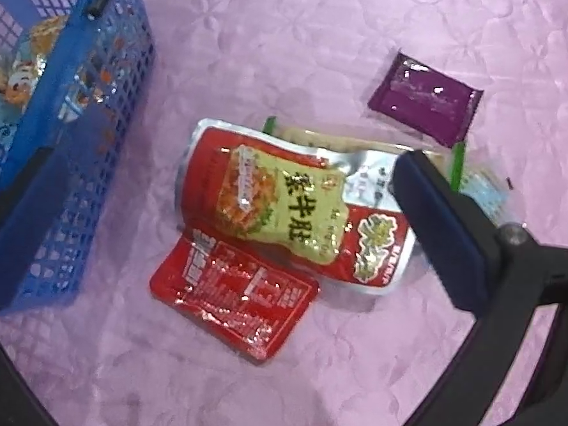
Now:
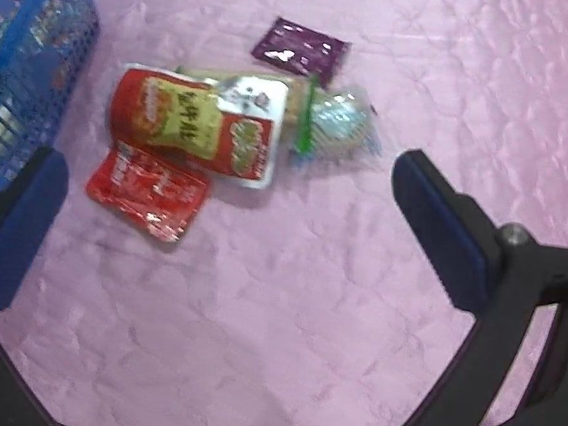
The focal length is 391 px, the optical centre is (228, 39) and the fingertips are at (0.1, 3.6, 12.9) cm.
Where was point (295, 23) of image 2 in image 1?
[417, 60]
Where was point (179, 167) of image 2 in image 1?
[278, 265]
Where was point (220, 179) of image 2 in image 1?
[332, 283]
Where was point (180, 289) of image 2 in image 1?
[274, 406]
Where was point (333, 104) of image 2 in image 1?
[475, 184]
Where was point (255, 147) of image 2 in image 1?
[386, 249]
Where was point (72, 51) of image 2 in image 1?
[123, 97]
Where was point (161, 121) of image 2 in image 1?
[260, 213]
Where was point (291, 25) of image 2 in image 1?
[414, 63]
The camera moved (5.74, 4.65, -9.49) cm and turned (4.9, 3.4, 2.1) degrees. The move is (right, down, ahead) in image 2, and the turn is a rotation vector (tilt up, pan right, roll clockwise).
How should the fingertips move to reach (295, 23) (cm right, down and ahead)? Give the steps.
Same point in image 1: (417, 60)
Lens distortion: too large to triangulate
Estimated depth ≈ 34.9 cm
Right of the camera = (x - centre x) × depth / focal length = (295 - 228) × 34.9 / 391 = 6.0 cm
Down from the camera = (y - centre y) × depth / focal length = (23 - 39) × 34.9 / 391 = -1.4 cm
Offset = (right, down, depth) - fingertips = (6.0, -1.4, 34.9) - (0.1, 3.6, 12.9) = (5.9, -5.0, 22.0) cm
Is that point where the fingertips would close? no
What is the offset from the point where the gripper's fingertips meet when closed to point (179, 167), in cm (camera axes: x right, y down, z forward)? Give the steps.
Same point in image 1: (278, 265)
Lens distortion: too large to triangulate
Estimated depth ≈ 27.4 cm
Right of the camera ≈ -3.6 cm
Down from the camera ≈ 9.3 cm
Offset = (right, down, depth) - fingertips = (-3.6, 9.3, 27.4) - (0.1, 3.6, 12.9) = (-3.7, 5.7, 14.5) cm
Is that point where the fingertips would close? no
